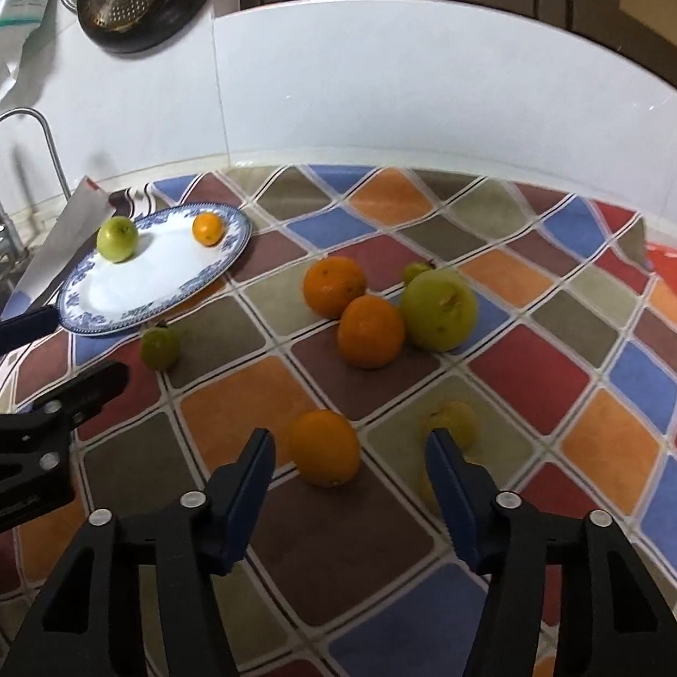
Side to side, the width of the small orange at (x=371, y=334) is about 0.036 m.
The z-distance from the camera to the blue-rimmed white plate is 0.251 m.
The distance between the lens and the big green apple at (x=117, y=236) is 0.268 m.
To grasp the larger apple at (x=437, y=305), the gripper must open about 0.043 m.
